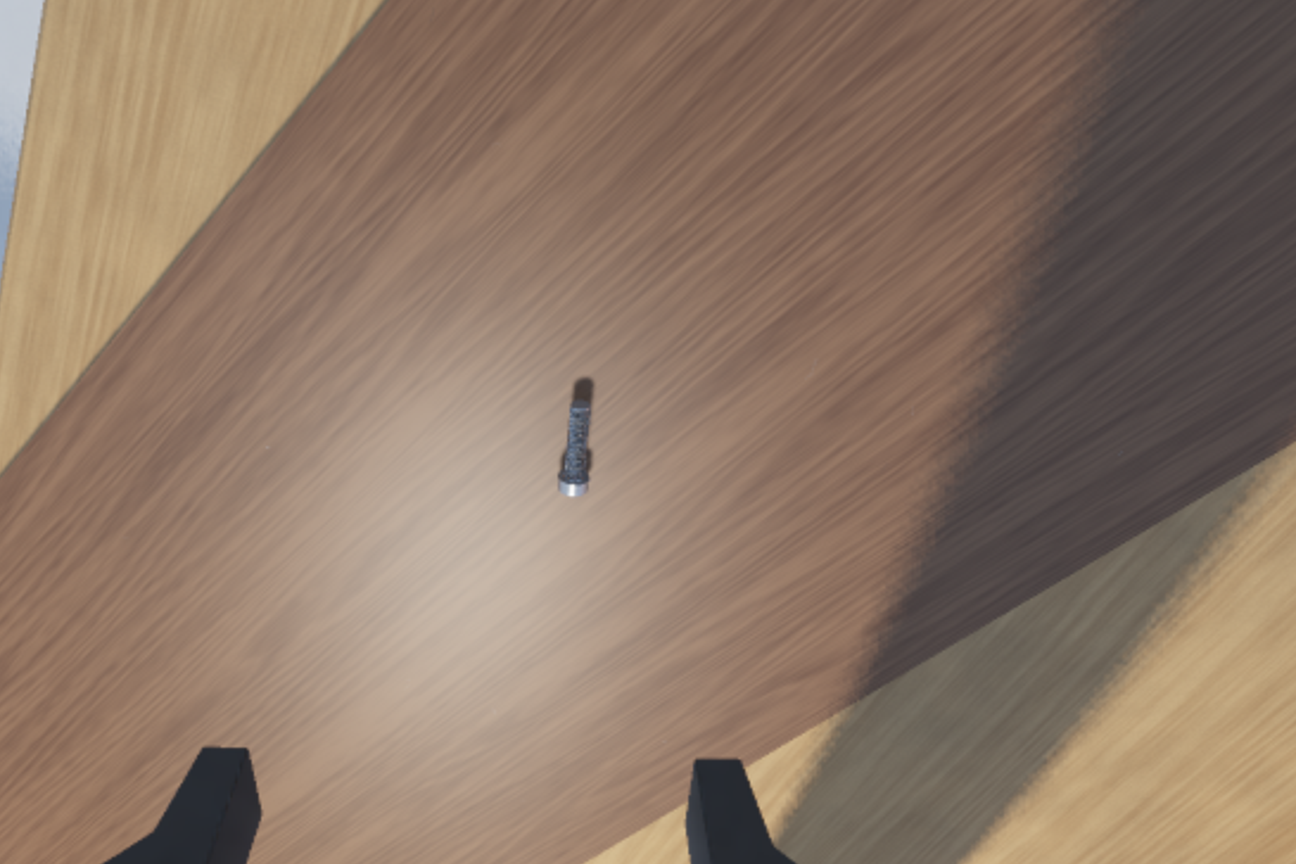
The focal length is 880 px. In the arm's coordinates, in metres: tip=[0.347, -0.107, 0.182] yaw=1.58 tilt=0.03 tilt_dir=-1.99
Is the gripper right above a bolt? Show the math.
Bolt: at (575, 452)
Spot straight below the gripper: (521, 390)
Offset right in the image ≈ 0.016 m
Offset up in the image ≈ -0.016 m
Image right, in the arm's axes = (cos(yaw), sin(yaw)) = (cos(1.58), sin(1.58)) = (-0.009, 1.000)
Image up, in the arm's axes = (-sin(yaw), cos(yaw)) = (-1.000, -0.009)
Move = offset right × image right + offset up × image up = 0.016 × (-0.009, 1.000) + (-0.016) × (-1.000, -0.009) = (0.016, 0.016) m
Target = tip + move = (0.347, -0.107) + (0.016, 0.016) = (0.363, -0.091) m
Distance to move = √(0.016² + 0.016²) = 0.023 m
Lined up (within 0.02 m)? 0.023 ≥ 0.02, so no
